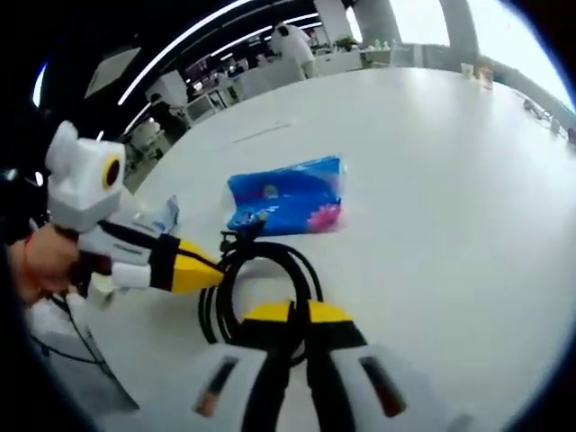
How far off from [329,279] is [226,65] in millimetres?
4370

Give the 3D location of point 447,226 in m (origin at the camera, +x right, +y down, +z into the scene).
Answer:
(0.142, 0.007, 0.134)

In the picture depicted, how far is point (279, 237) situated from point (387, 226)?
10.7 centimetres

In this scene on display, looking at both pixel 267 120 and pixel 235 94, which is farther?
pixel 235 94

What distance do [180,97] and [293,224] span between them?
610.8 cm

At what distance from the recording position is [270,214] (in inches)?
7.94

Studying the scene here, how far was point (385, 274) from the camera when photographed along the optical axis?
0.438 ft

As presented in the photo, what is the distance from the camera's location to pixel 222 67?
2726mm

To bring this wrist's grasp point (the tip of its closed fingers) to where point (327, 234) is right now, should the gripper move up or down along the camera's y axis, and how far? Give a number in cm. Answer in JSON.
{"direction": "up", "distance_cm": 4.0}

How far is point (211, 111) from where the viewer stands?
7.481 feet

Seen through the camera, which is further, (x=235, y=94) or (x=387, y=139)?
(x=235, y=94)

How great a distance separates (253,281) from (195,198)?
0.225 metres

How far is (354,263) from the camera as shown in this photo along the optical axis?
14.9 cm

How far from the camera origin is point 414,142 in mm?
218

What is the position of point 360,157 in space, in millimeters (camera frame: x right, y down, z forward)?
(86, -82, 233)

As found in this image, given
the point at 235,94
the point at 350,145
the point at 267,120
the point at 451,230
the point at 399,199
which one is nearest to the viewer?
the point at 451,230

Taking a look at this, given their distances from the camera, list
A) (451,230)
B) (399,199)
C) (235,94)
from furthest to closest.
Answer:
(235,94), (399,199), (451,230)

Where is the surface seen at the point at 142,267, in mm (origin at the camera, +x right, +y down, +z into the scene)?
(-109, 35, 98)

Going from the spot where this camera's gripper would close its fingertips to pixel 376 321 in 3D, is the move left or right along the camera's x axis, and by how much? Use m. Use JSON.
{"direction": "right", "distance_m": 0.047}

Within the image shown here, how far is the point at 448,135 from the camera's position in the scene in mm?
206

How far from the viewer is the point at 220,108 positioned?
2.593m

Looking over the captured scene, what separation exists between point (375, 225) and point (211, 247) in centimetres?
19.0

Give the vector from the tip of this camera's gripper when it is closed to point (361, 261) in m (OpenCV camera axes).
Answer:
(0.043, -0.020, 0.021)

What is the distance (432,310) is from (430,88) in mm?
593

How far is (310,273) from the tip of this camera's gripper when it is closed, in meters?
0.020

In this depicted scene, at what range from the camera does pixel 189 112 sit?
85.46 inches

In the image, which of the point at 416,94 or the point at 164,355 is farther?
the point at 416,94
